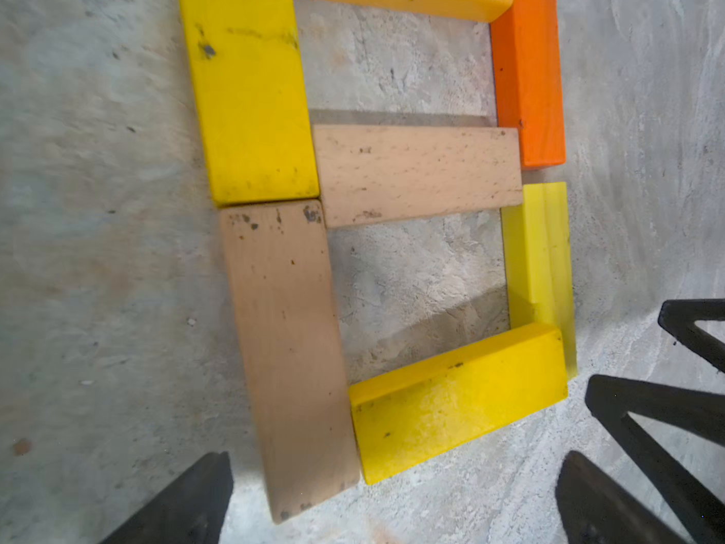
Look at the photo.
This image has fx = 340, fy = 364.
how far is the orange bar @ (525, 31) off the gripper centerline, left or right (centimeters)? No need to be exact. 6 to the right
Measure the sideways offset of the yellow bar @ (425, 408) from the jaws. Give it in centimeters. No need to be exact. 1 to the right
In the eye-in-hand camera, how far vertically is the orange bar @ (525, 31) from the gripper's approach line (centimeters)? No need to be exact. 11 up
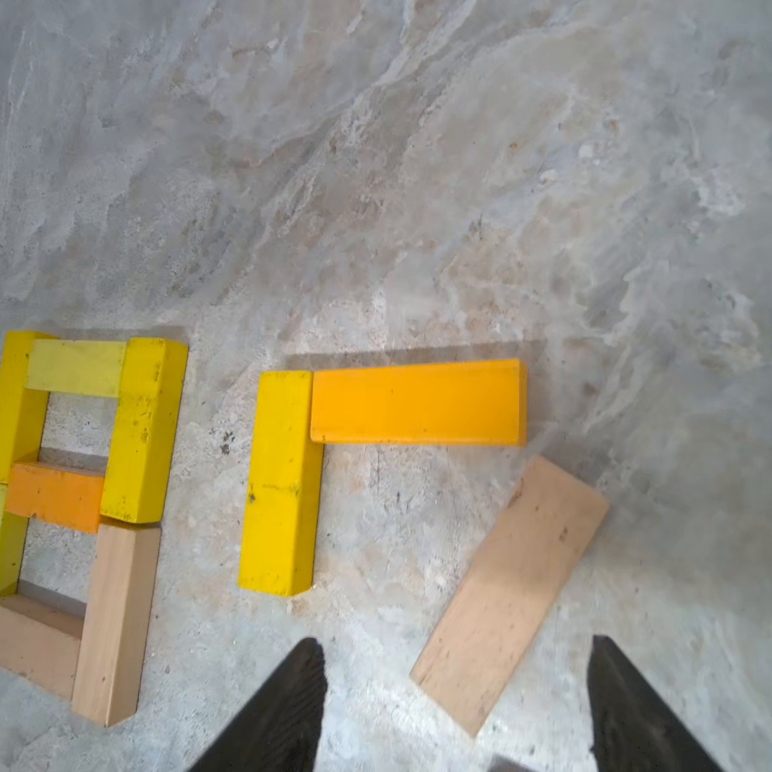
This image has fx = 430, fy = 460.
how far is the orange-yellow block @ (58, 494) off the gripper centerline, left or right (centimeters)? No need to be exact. 23 to the left
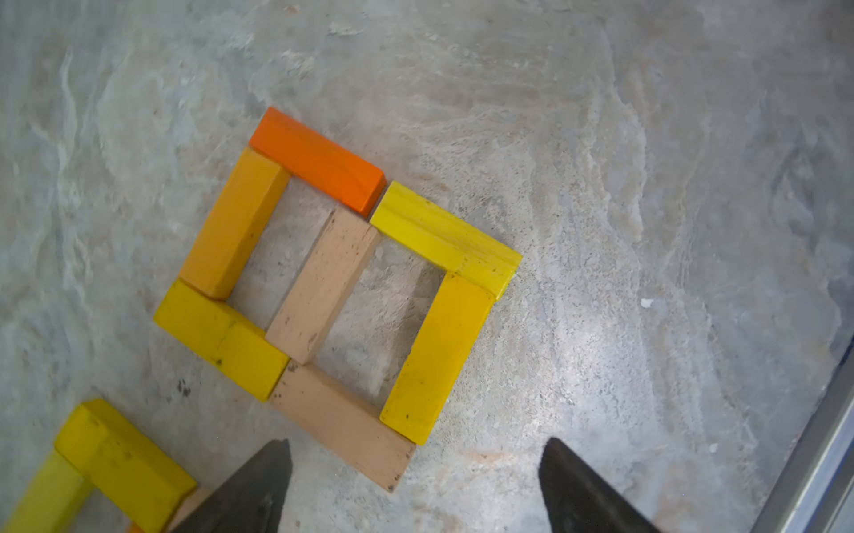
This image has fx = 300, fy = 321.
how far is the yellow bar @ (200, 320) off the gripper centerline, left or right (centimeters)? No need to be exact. 13 to the left
